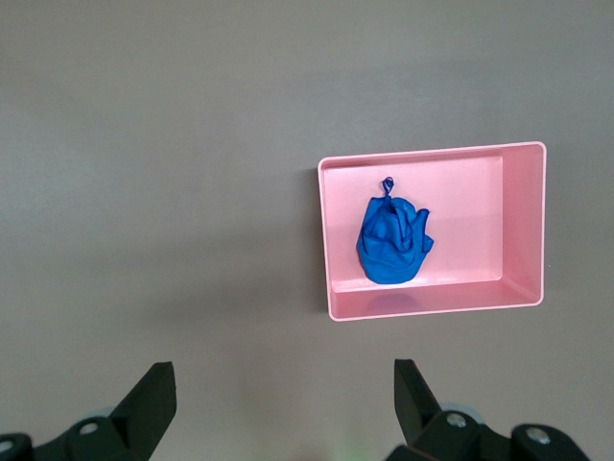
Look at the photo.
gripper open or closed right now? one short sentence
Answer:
The gripper is open, with its two black fingers spread well apart.
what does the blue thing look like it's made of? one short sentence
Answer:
It looks like soft, crumpled fabric or a similar thin, flexible material.
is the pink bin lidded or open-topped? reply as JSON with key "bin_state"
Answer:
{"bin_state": "open-topped"}
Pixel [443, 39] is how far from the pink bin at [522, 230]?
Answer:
approx 32.3 centimeters
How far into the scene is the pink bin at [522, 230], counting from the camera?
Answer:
The depth is 57.8 centimeters.
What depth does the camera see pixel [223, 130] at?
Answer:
60.2 centimeters, roughly.
